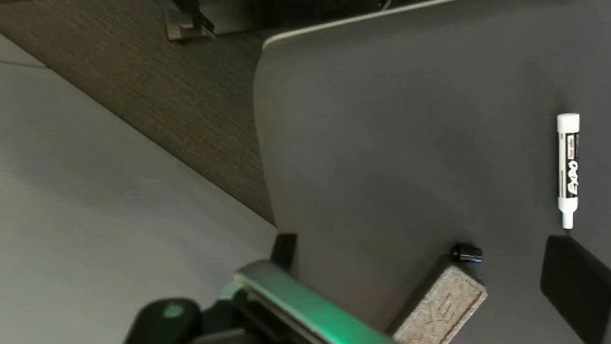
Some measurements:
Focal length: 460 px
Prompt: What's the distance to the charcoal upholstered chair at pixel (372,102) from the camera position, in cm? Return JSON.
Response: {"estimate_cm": 43.4}

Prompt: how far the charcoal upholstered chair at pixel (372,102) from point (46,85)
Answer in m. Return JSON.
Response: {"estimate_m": 0.917}

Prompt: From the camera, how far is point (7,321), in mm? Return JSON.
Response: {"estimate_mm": 431}

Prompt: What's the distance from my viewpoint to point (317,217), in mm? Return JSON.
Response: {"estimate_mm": 456}

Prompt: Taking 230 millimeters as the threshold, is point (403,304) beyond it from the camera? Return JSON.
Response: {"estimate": true}

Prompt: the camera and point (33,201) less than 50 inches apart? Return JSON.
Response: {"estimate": true}

